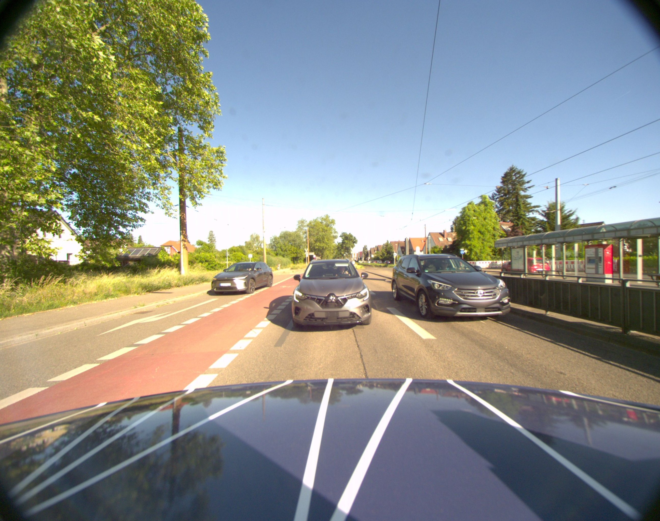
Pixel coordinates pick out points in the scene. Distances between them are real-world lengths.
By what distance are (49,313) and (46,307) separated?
0.23 meters

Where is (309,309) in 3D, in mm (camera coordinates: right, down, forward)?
(-434, 926, 4612)

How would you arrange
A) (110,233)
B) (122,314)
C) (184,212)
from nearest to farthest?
(122,314) < (110,233) < (184,212)

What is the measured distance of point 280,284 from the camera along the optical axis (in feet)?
54.4

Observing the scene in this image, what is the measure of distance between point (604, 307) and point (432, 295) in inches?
115

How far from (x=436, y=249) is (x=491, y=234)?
2017 centimetres

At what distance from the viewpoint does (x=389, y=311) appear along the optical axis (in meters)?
7.31

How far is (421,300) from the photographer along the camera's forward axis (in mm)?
5912

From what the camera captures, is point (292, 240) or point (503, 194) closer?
point (292, 240)

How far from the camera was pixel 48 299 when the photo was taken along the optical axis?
788 cm

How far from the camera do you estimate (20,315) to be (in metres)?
6.69

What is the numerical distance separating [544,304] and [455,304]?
7.22 feet

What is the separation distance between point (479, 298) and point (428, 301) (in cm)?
110

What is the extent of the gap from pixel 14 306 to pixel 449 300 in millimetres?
12316

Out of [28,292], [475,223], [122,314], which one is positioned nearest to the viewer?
[122,314]

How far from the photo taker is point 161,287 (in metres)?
11.9

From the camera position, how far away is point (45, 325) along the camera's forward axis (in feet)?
20.7

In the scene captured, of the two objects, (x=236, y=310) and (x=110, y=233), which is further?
(x=110, y=233)

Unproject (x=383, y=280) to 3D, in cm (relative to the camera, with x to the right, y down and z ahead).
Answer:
(406, 134, 1814)

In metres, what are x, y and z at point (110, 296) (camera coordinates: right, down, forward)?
(-8.96, 1.35, 9.40)

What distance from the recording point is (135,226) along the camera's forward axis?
12.8 metres

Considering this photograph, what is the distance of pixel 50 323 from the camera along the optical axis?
6.49 m

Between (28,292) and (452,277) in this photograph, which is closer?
(452,277)
